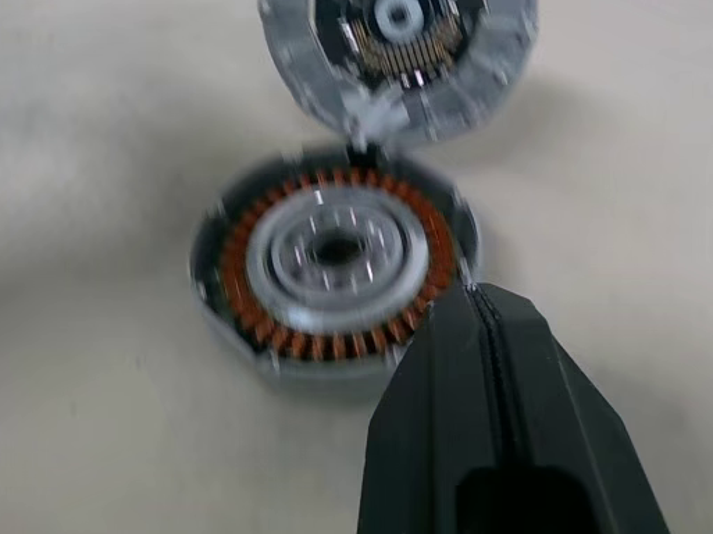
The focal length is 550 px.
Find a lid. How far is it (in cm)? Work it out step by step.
Position in the image: (399, 10)
Opposite edges: (264, 27), (535, 27)
Apparent size = 535 - 264 = 271 px
Real size ≈ 9.2 cm
Distance = focal length · real size / apparent size = 550 · 9.2 / 271 = 18.7 cm
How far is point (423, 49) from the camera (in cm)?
19.4
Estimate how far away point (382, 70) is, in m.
0.20
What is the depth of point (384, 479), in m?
0.06
